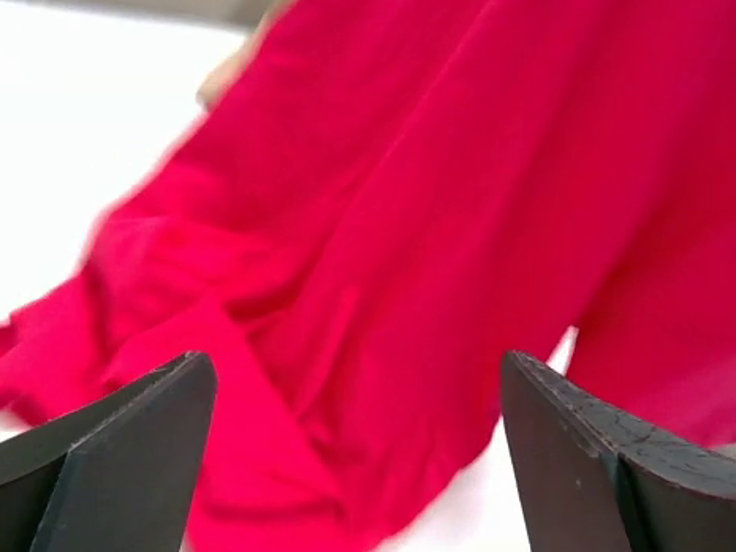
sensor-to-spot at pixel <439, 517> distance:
17.3 inches
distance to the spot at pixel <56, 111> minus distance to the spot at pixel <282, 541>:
5.4 inches
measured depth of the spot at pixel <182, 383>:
5.0 inches
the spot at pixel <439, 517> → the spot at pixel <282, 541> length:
5.1 inches
